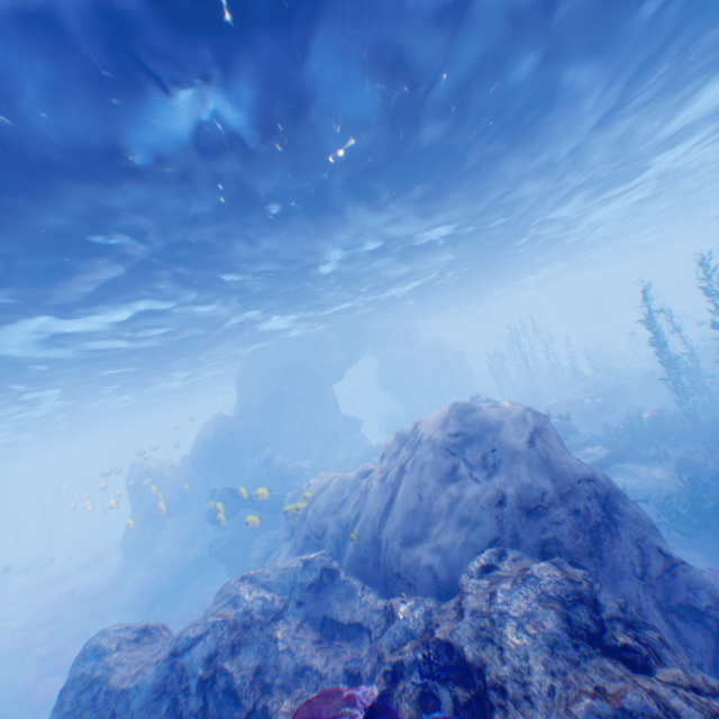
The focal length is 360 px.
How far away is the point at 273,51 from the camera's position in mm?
6199

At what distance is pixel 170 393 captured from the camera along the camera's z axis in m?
37.6

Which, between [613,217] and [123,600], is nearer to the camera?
[123,600]

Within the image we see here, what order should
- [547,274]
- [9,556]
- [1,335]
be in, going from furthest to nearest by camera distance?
[9,556]
[547,274]
[1,335]

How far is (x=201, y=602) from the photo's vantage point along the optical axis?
19.5 meters

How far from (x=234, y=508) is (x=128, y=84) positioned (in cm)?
1770

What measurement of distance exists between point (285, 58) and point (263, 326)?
59.5ft

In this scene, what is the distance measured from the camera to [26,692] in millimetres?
16750

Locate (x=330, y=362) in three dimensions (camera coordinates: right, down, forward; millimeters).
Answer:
(-2597, 255, 32594)

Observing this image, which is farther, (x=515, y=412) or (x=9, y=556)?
(x=9, y=556)

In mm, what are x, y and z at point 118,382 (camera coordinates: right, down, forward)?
(-17156, 1640, 25594)

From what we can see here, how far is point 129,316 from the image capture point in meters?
15.1

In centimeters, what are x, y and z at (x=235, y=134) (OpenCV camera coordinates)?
(-265, -480, 766)

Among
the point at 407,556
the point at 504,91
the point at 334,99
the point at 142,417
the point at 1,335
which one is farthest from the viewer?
the point at 142,417

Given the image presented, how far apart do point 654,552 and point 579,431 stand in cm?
1681

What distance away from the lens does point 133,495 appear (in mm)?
25141

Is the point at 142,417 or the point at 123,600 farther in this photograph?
the point at 142,417

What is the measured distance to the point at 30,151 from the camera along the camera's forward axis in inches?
257

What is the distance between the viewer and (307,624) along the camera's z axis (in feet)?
22.8

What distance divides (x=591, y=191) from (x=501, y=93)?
42.5 ft

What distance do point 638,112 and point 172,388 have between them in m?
37.4

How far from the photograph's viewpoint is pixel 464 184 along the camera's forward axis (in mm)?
13352

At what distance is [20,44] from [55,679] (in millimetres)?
24429
